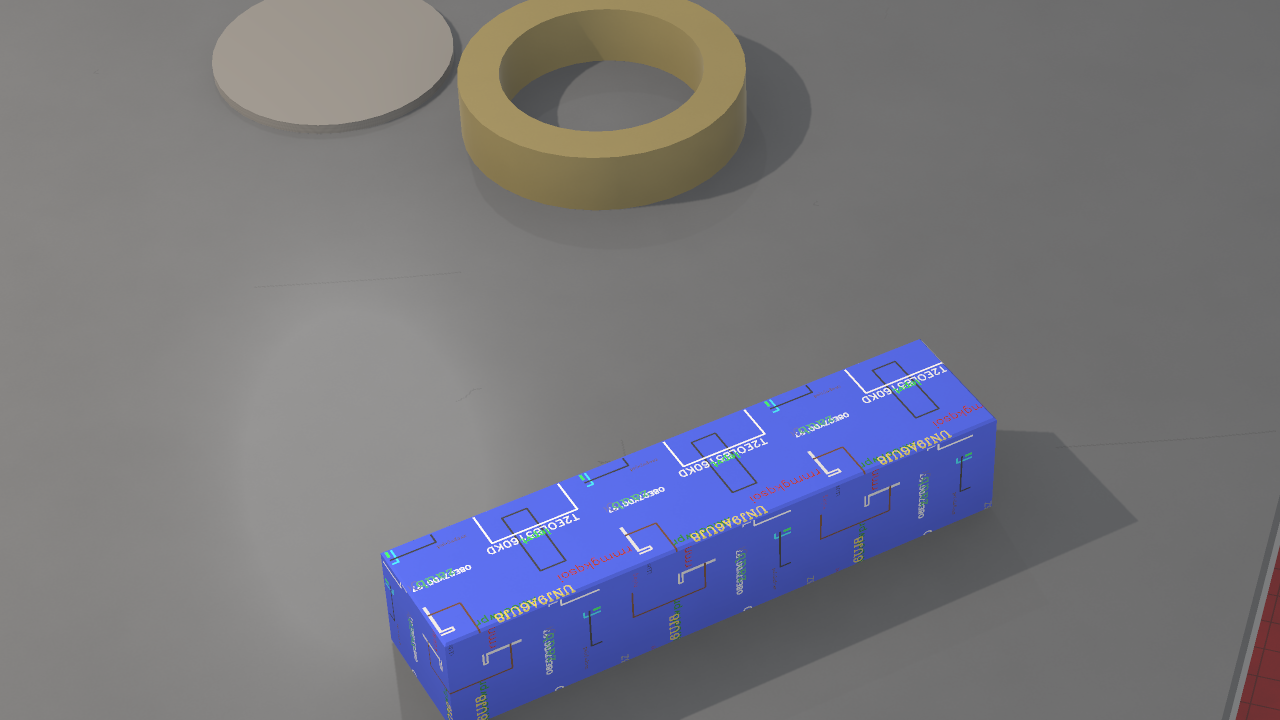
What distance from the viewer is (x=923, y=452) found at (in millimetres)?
960

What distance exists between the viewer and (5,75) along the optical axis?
1.188m

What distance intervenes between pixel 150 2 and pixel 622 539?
1.303ft

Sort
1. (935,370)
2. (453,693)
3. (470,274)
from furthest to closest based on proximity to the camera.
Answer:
(470,274) → (935,370) → (453,693)

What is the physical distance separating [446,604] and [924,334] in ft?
0.743

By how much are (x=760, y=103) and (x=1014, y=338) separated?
16.0 centimetres

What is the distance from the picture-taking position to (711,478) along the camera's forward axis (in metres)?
0.951

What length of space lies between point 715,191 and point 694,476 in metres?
0.195

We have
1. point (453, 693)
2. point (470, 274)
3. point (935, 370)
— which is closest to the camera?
point (453, 693)

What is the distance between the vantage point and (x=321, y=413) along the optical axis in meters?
1.038

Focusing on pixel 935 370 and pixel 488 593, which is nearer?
pixel 488 593

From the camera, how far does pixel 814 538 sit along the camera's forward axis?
95.8cm

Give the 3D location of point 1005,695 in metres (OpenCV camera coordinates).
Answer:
(0.111, 0.102, 0.934)

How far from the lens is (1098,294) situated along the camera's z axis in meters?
1.071

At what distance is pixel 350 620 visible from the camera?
0.966 m

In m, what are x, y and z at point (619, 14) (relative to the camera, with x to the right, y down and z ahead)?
(-0.008, -0.131, 1.168)

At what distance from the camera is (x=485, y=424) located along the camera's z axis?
3.384ft

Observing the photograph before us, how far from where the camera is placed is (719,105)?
44.07 inches

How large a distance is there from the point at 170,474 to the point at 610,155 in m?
0.200

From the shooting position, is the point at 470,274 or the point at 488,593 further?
the point at 470,274

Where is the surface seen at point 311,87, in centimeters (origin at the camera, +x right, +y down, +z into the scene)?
(-12.5, -10.3, 116.9)

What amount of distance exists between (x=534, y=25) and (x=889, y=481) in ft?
0.933

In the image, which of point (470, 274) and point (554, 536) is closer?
point (554, 536)
